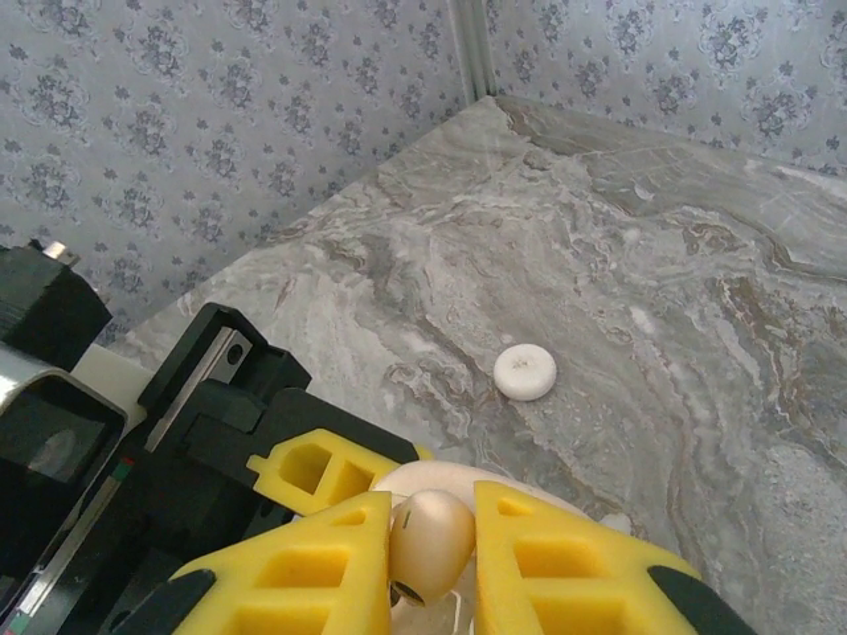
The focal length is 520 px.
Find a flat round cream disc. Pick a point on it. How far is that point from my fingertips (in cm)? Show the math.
Where the fingertips would meet: at (431, 513), depth ≈ 9.3 cm
Flat round cream disc: at (526, 372), depth ≈ 40.3 cm
Forward = object depth - fingertip depth = 40.3 - 9.3 = 31.0 cm
Right of the fingertips ≈ 7.7 cm
Down from the fingertips ≈ 0.7 cm
Straight-line distance = √(forward² + right² + down²) = √(31.0² + 7.7² + 0.7²) = 31.9 cm
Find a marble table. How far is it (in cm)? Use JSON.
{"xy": [690, 304], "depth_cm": 43.3}
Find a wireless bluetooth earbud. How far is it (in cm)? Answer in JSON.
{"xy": [430, 545], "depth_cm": 8.1}
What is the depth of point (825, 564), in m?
0.289
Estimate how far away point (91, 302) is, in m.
0.093
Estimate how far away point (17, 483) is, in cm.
8.4
